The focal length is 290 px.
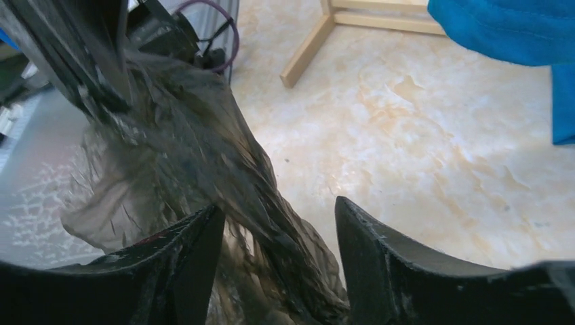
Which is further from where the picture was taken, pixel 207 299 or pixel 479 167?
pixel 479 167

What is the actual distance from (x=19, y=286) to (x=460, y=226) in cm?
29.3

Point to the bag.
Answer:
[203,142]

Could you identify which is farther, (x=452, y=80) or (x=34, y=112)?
(x=34, y=112)

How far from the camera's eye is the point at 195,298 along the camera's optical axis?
9.1 cm

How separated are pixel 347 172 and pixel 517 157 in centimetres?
15.8

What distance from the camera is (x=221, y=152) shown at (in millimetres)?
134

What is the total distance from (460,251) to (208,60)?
0.440 metres

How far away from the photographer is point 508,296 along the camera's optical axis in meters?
0.036

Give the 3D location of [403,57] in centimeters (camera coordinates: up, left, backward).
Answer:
(13.6, -14.6, -37.0)

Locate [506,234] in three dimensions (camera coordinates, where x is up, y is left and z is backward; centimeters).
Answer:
(-5.9, -18.4, -24.4)

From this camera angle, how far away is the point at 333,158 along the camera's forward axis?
33.4cm

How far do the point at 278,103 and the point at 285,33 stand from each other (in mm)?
146

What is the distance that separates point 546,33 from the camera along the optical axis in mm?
96

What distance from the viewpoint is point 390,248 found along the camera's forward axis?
0.084 meters

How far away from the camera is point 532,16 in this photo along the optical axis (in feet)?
0.313

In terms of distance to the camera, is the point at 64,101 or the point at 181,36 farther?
the point at 64,101

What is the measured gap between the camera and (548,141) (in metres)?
0.268
